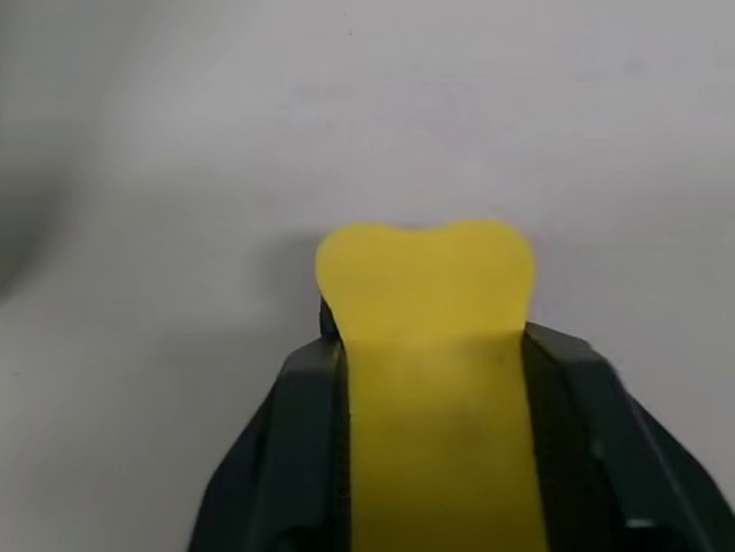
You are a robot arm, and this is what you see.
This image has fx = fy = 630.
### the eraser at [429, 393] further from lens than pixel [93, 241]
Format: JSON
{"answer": false}

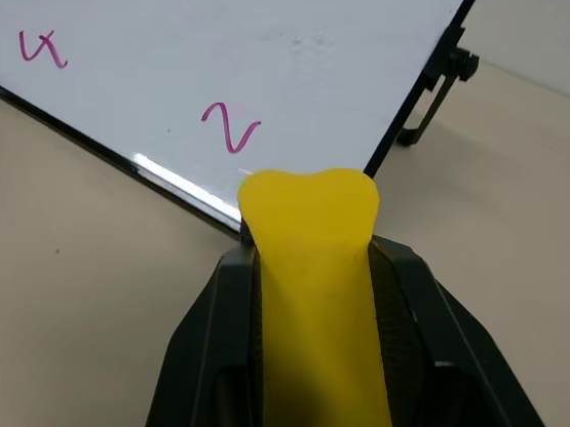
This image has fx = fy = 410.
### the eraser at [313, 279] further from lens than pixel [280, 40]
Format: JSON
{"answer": false}

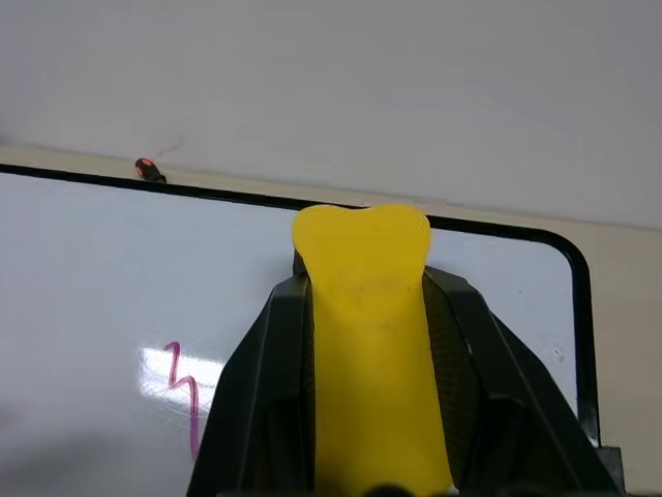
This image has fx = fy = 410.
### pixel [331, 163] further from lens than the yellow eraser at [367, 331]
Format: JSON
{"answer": true}

